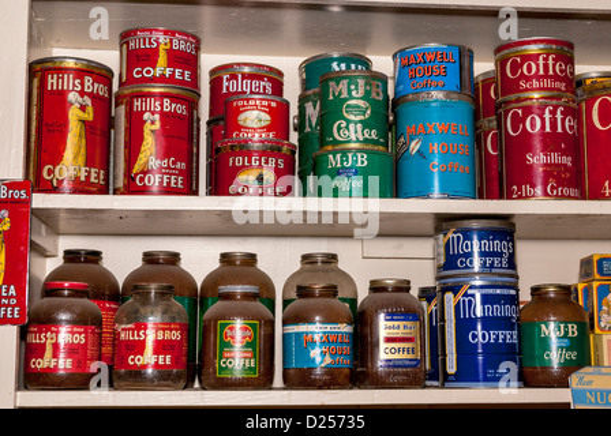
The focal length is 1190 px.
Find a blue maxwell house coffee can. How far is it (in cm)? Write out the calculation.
Position in the image: (435, 145)
Opposite edges: (433, 91), (438, 198)
Size in the image = sqrt((438 - 433)**2 + (198 - 91)**2) = 107 px
Real size ~ 17.0 cm
Depth = focal length * real size / size in the image = 1190 * 17.0 / 107 = 189.1 cm
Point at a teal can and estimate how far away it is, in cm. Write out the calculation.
Position in the image: (353, 172)
Opposite edges: (314, 170), (393, 175)
Size in the image = sqrt((393 - 314)**2 + (175 - 170)**2) = 79 px
Real size ~ 12.5 cm
Depth = focal length * real size / size in the image = 1190 * 12.5 / 79 = 188.3 cm
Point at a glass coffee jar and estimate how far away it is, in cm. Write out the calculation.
Position in the image: (182, 293)
Opposite edges: (150, 251), (194, 383)
Size in the image = sqrt((194 - 150)**2 + (383 - 251)**2) = 139 px
Real size ~ 22.3 cm
Depth = focal length * real size / size in the image = 1190 * 22.3 / 139 = 190.9 cm
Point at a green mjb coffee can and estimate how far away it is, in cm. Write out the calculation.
Position in the image: (308, 138)
Opposite edges: (306, 195), (310, 90)
Size in the image = sqrt((310 - 306)**2 + (195 - 90)**2) = 105 px
Real size ~ 17.4 cm
Depth = focal length * real size / size in the image = 1190 * 17.4 / 105 = 197.2 cm
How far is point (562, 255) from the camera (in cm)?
212.8
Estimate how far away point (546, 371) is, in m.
1.839
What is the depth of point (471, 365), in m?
1.835
